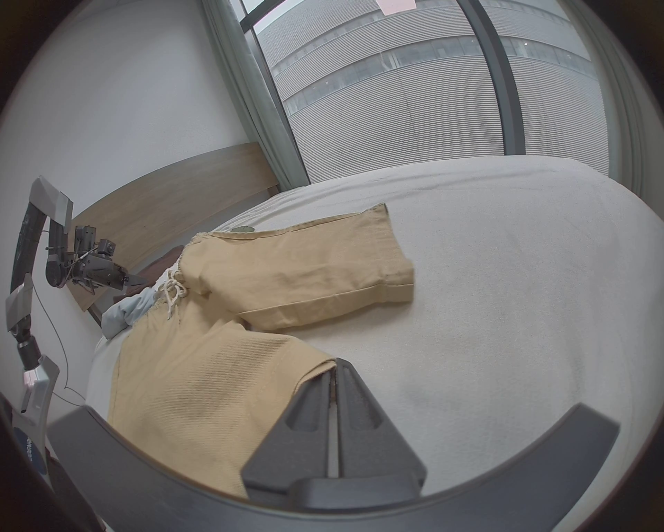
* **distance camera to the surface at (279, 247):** 31.7 cm.
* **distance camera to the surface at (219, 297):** 15.7 cm.
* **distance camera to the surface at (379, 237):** 22.7 cm.
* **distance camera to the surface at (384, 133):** 91.1 cm.
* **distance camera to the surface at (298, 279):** 14.6 cm.
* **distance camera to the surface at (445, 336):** 9.4 cm.
